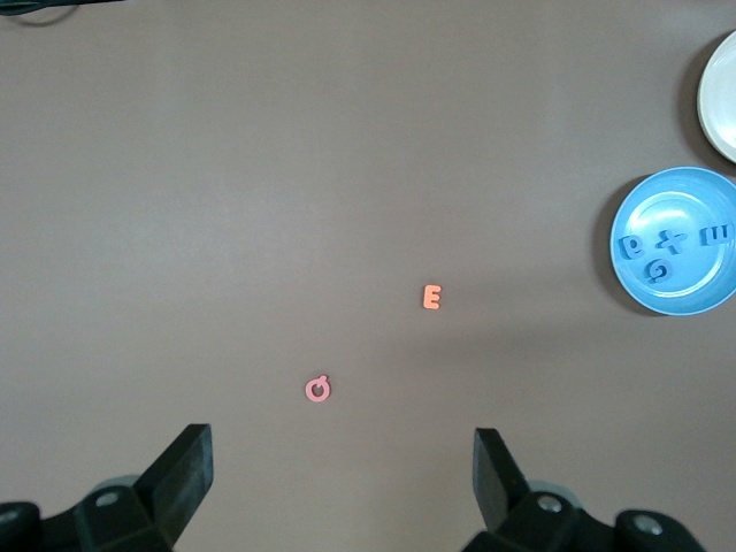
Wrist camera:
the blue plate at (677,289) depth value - 612 mm
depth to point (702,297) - 603 mm
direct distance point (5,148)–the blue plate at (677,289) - 939 mm
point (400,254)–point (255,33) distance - 355 mm
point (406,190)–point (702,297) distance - 429 mm
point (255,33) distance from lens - 594 mm
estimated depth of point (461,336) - 619 mm
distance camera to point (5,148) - 597 mm
